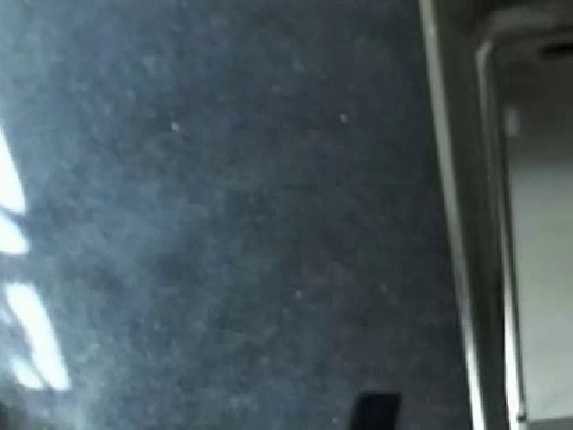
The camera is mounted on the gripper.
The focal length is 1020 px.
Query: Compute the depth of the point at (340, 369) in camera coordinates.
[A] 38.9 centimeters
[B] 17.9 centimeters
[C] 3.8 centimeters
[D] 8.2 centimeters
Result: [B] 17.9 centimeters
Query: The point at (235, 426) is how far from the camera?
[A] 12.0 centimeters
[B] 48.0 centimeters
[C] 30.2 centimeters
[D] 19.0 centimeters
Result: [D] 19.0 centimeters
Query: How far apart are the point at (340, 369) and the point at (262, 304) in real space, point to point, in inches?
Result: 0.7 inches
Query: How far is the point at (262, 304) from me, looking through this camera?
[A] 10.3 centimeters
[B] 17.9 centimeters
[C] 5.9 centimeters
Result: [B] 17.9 centimeters
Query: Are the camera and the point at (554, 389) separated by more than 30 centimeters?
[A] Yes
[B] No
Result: [B] No
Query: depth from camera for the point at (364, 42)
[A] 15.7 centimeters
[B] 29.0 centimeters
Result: [A] 15.7 centimeters
